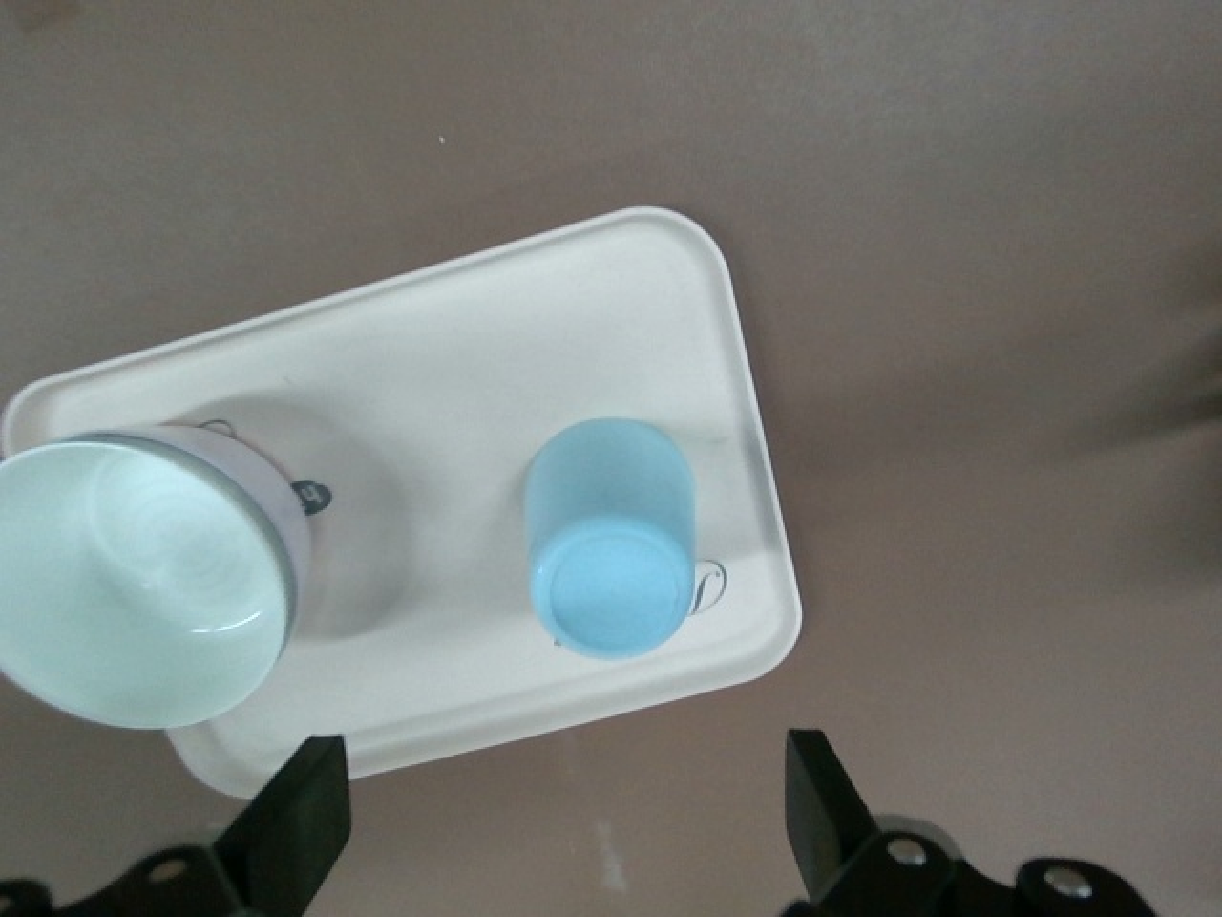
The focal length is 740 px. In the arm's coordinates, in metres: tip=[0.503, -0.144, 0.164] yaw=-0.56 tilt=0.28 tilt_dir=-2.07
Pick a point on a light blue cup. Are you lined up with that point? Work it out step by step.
Light blue cup: at (608, 482)
Where the gripper would land: (579, 561)
Offset right in the picture ≈ 0.010 m
Offset up in the picture ≈ 0.014 m
Picture right, in the arm's axes = (cos(yaw), sin(yaw)) = (cos(-0.56), sin(-0.56)) = (0.847, -0.531)
Picture up, in the arm's axes = (-sin(yaw), cos(yaw)) = (0.531, 0.847)
Move = offset right * picture right + offset up * picture up = 0.010 * (0.847, -0.531) + 0.014 * (0.531, 0.847) = (0.016, 0.007) m
Target = tip + move = (0.503, -0.144) + (0.016, 0.007) = (0.519, -0.137) m
Distance to move = sqrt(0.016^2 + 0.007^2) = 0.017 m
Lined up (within 0.02 m)? 0.017 < 0.02, so yes
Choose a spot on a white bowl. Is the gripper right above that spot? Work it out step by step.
White bowl: at (155, 543)
Where the gripper would land: (579, 561)
Offset right in the picture ≈ -0.182 m
Offset up in the picture ≈ -0.022 m, ignoring height (the point only appears above the landing spot because of the viewpoint)
Picture right, in the arm's axes = (cos(yaw), sin(yaw)) = (cos(-0.56), sin(-0.56)) = (0.847, -0.531)
Picture up, in the arm's axes = (-sin(yaw), cos(yaw)) = (0.531, 0.847)
Move = offset right * picture right + offset up * picture up = -0.182 * (0.847, -0.531) + (-0.022) * (0.531, 0.847) = (-0.166, 0.078) m
Target = tip + move = (0.503, -0.144) + (-0.166, 0.078) = (0.337, -0.066) m
Distance to move = sqrt((-0.166)^2 + 0.078^2) = 0.183 m
Lined up (within 0.02 m)? 0.183 >= 0.02, so no
